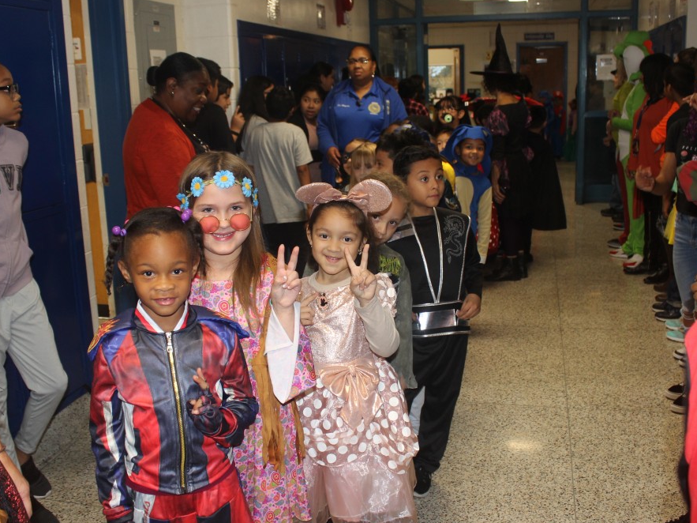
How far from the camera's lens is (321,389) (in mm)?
2280

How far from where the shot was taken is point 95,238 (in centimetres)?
492

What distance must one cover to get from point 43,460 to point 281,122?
8.08 ft

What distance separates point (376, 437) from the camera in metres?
2.30

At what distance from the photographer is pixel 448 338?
2924mm

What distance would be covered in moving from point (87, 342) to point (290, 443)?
6.89ft

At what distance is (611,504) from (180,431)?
71.7 inches

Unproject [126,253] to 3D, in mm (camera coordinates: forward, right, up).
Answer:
(1859, -526, 20)

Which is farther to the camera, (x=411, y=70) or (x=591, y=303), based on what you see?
(x=411, y=70)

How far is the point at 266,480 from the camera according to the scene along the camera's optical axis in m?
2.14

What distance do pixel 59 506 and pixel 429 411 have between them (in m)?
1.45

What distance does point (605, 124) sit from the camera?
382 inches

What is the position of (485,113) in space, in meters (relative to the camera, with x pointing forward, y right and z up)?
(7.25, 1.26, 1.36)

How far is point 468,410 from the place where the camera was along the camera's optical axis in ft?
12.4

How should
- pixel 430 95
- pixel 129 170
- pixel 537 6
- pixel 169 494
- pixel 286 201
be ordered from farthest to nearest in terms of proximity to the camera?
1. pixel 430 95
2. pixel 537 6
3. pixel 286 201
4. pixel 129 170
5. pixel 169 494

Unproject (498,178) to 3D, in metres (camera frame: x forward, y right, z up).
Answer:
(6.17, 1.17, 0.65)

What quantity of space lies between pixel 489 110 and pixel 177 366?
19.3 ft

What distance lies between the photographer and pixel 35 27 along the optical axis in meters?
3.49

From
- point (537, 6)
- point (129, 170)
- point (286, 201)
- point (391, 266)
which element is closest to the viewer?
point (391, 266)

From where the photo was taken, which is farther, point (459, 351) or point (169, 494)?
point (459, 351)

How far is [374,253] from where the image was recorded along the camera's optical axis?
8.10ft

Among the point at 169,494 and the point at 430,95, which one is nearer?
the point at 169,494

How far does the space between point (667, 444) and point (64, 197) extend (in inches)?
115
